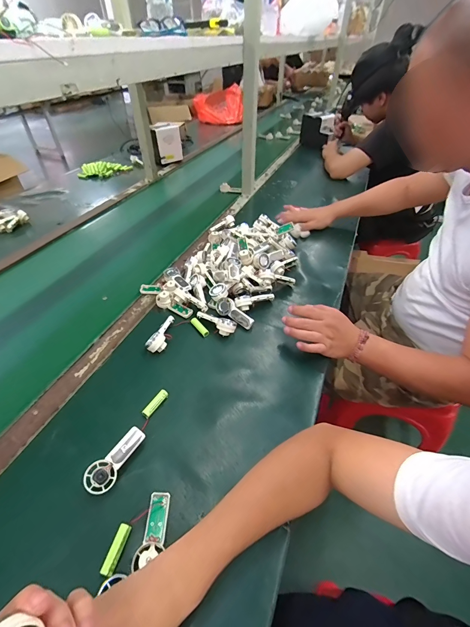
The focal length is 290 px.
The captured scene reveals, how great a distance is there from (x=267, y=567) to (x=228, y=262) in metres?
0.549

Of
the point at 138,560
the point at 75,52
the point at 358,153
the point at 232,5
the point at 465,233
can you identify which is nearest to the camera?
the point at 138,560

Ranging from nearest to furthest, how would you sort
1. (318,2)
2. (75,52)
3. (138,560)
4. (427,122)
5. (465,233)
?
(138,560) < (75,52) < (465,233) < (427,122) < (318,2)

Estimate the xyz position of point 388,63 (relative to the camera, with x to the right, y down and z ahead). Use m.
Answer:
(0.574, -0.935, 1.103)

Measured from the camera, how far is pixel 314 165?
1.486m

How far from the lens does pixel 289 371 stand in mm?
562

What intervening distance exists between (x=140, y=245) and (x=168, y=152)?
495mm

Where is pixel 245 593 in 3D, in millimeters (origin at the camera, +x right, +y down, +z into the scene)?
(12, 321, 338)

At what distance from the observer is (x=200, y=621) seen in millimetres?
320

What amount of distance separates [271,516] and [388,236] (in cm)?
149.1

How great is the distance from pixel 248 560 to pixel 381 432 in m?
1.013

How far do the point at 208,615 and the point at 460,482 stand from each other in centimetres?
29.8

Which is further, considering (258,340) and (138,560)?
(258,340)

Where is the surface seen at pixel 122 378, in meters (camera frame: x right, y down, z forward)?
(-0.207, 0.120, 0.539)

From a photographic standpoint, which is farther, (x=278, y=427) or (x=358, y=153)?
(x=358, y=153)

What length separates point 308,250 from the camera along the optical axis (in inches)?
32.64

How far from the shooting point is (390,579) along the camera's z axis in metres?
0.859

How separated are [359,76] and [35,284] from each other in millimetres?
1481

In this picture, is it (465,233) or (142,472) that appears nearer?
(142,472)

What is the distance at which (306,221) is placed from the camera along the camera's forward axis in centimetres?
89.7

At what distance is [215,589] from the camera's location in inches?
13.35

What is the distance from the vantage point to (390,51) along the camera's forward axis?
3.525 feet

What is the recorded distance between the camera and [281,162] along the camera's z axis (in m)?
1.400
